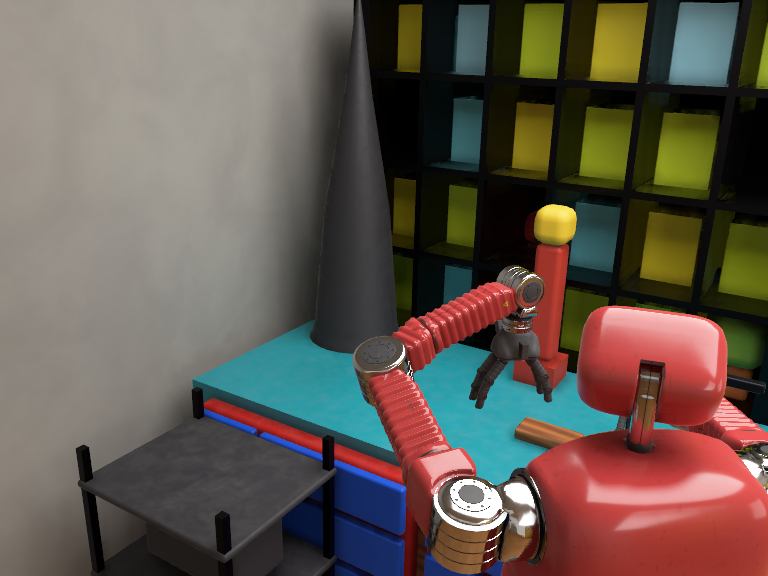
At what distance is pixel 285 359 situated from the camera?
254.2 cm

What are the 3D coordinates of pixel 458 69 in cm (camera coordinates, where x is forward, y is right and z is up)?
(259.0, 27.1, 79.5)

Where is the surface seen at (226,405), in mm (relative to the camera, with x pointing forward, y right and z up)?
(2297, -508, -379)

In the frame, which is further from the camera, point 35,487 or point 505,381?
point 505,381

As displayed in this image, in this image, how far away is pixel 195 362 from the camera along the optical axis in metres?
2.547

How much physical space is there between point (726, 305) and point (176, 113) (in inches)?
71.59

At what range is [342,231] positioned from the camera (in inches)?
99.03

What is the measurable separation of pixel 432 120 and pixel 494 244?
51.0 centimetres

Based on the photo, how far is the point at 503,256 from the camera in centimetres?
264.5

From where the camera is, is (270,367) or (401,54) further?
(401,54)

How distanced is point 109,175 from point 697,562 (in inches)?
71.86

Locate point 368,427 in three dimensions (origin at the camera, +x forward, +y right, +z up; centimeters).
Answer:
(210.8, -4.6, -41.3)

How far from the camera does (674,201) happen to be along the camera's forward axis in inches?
84.83

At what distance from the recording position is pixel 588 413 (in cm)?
221.6

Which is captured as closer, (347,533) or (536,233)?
(347,533)

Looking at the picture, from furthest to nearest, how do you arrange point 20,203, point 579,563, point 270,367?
1. point 270,367
2. point 20,203
3. point 579,563

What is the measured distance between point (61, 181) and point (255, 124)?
0.798 m

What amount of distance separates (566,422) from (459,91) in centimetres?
131.5

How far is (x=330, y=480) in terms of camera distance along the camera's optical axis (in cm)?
200.4

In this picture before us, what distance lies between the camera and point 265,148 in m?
2.642

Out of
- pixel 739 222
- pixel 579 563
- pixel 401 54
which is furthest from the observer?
pixel 401 54

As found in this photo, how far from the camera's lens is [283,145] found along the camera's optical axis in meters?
2.725

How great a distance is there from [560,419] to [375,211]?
94.3 centimetres
